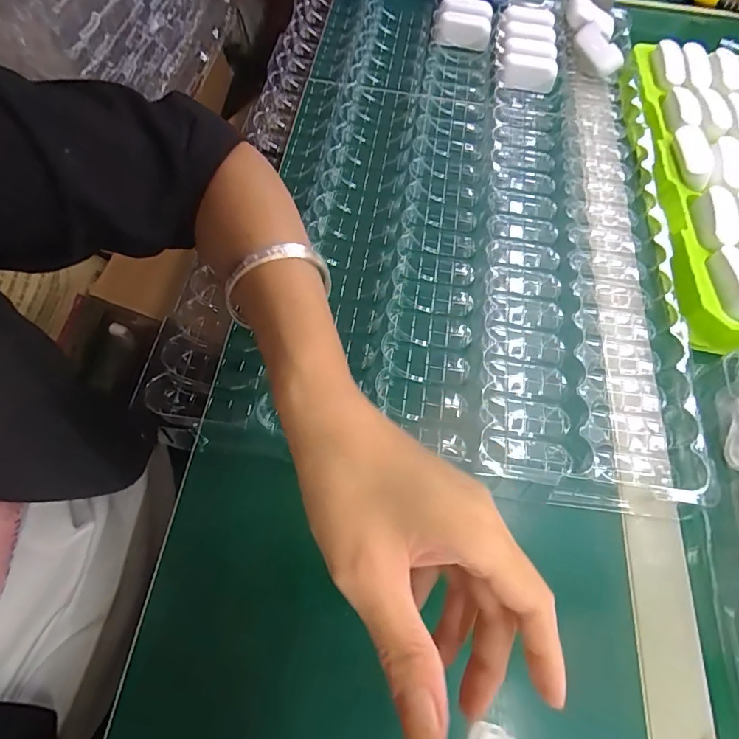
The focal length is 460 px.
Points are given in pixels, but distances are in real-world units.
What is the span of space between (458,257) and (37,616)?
0.401m

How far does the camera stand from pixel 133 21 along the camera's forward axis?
72.9cm

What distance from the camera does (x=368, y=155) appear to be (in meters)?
0.451

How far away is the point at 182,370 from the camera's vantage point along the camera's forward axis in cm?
34.3

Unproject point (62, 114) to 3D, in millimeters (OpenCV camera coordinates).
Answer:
(-149, -124, 228)

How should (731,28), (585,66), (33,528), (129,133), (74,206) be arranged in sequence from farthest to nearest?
(731,28) → (585,66) → (33,528) → (129,133) → (74,206)

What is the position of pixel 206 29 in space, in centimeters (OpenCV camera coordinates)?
(-33.5, -70.2, 95.5)

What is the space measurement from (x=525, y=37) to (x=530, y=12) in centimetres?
4.7

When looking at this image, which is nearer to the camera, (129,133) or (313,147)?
(129,133)

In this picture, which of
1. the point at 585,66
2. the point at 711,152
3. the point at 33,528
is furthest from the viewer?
the point at 585,66

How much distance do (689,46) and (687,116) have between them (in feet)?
0.380

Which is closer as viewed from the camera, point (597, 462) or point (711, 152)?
point (597, 462)

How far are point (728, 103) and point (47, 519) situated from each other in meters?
0.711

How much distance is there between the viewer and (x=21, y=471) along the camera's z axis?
0.808 feet

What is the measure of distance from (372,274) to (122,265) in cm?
55.9

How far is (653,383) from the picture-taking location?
0.351m

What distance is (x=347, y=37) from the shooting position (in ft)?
1.728

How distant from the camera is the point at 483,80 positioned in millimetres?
518

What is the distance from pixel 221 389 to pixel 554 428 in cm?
24.4

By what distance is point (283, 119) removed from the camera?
1.525ft

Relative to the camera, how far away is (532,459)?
32.9cm

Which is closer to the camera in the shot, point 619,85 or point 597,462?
point 597,462

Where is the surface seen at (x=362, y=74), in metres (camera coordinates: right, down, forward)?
(-0.007, -0.319, 0.497)
